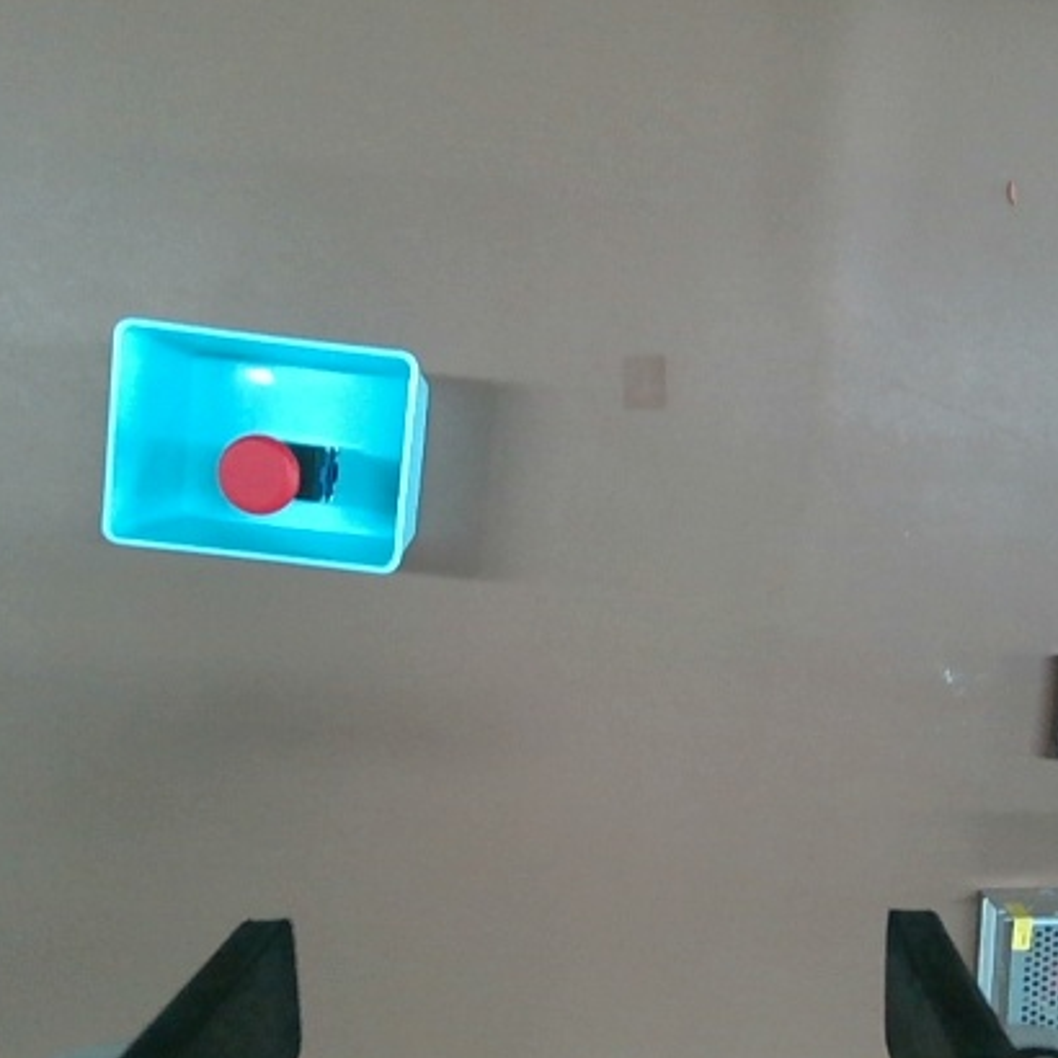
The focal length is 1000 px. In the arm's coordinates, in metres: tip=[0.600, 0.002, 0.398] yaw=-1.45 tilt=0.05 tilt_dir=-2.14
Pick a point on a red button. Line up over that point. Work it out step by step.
Red button: pixel (259, 478)
Where the gripper would land: (614, 584)
Gap right in the image: about -0.167 m
Gap up in the image: about 0.067 m
Image right, in the arm's axes = (cos(yaw), sin(yaw)) = (cos(-1.45), sin(-1.45)) = (0.121, -0.993)
Image up, in the arm's axes = (-sin(yaw), cos(yaw)) = (0.993, 0.121)
Move = gap right * image right + gap up * image up = -0.167 * (0.121, -0.993) + 0.067 * (0.993, 0.121) = (0.046, 0.174) m
New position = tip + move = (0.600, 0.002) + (0.046, 0.174) = (0.646, 0.176) m
Length of the move = sqrt(0.046^2 + 0.174^2) = 0.180 m
Lined up to begin with (within 0.02 m)? 0.180 >= 0.02, so no
